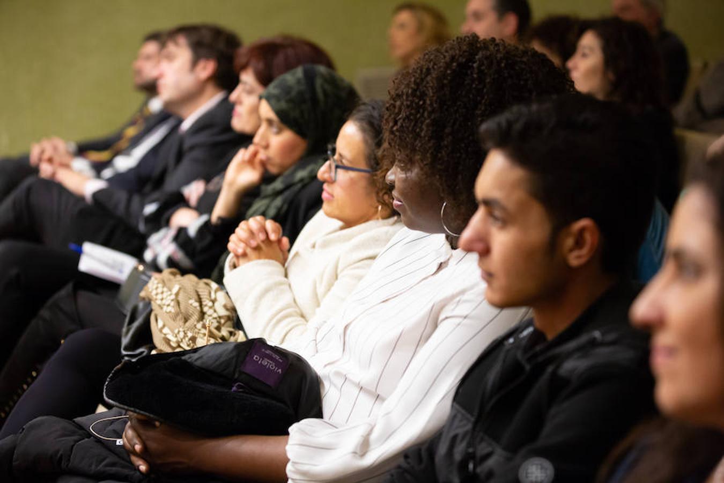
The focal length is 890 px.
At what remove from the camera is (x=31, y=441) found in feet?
5.05

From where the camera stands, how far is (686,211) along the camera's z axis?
2.72 feet

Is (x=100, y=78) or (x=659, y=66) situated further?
(x=100, y=78)

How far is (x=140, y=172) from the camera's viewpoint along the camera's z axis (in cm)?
373

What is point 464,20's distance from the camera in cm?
547

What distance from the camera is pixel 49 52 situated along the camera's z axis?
18.5 feet

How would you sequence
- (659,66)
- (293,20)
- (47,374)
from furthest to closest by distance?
(293,20), (659,66), (47,374)

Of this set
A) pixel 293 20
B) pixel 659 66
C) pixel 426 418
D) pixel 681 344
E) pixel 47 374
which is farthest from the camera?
pixel 293 20

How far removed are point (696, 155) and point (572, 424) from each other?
2.05m

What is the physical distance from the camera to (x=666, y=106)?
301 centimetres

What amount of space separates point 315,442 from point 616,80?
2.11 meters

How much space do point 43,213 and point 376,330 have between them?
217cm

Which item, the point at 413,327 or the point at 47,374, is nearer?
the point at 413,327

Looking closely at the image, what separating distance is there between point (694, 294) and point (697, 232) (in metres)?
0.06

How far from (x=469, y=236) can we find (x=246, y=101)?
193 centimetres

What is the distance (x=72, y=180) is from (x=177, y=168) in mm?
551

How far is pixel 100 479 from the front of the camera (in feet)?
4.74

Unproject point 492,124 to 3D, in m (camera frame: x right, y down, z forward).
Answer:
(0.17, -0.15, 1.14)

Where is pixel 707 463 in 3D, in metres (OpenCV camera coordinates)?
(0.36, 0.23, 0.92)

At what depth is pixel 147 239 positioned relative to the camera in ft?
9.68

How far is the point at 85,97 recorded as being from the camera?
5723mm

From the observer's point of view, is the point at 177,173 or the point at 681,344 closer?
the point at 681,344

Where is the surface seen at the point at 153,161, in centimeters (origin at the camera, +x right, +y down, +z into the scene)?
(-87, -33, 373)
